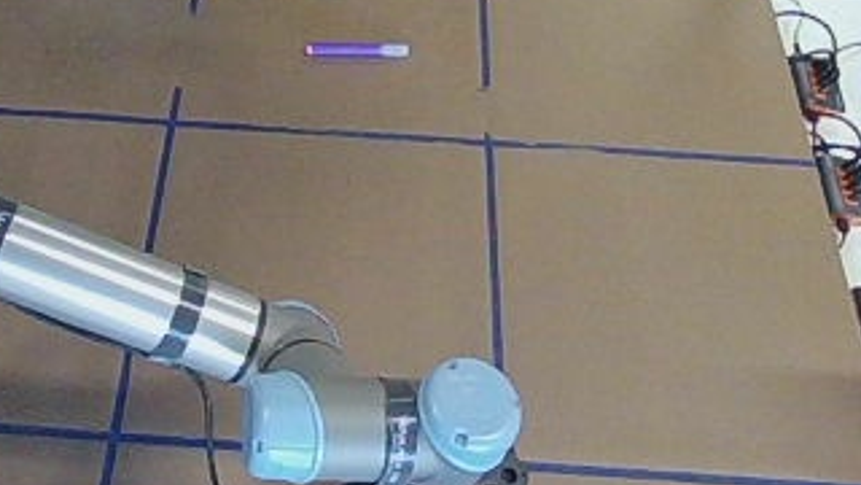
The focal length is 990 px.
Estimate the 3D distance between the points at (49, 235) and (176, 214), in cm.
41.0
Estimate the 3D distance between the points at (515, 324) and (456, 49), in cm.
40.1
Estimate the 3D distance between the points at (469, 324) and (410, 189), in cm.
18.6
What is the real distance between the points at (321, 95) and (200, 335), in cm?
53.9
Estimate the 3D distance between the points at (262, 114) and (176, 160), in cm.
12.6
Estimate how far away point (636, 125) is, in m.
1.255
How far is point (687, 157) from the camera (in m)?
1.226
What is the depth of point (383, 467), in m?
0.707
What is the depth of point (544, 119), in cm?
125.9
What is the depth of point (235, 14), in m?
1.357
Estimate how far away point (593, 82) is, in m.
1.296
